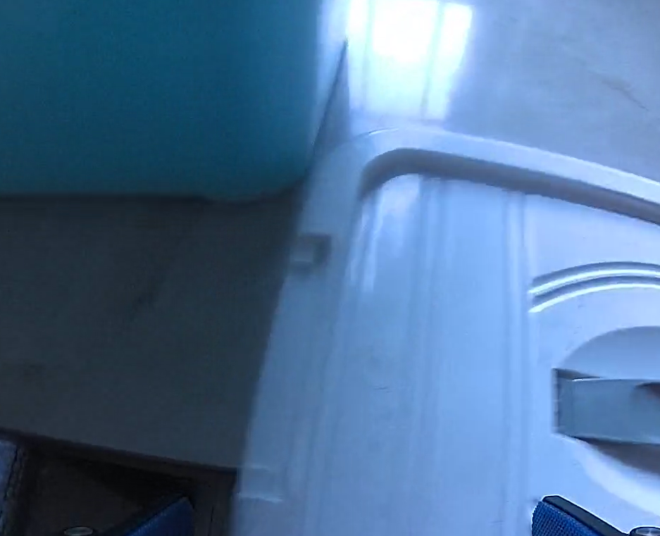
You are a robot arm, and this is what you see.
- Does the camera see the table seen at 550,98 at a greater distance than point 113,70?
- Yes
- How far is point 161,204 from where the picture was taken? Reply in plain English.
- Depth: 20.7 cm.
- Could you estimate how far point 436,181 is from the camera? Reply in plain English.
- Roughly 20.0 cm from the viewpoint.
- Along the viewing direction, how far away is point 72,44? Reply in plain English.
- Around 13.9 cm.
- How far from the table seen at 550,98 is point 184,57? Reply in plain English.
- It's about 19.5 cm.
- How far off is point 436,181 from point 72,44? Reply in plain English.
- I'd say 13.9 cm.
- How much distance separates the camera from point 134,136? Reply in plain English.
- I'd say 17.6 cm.
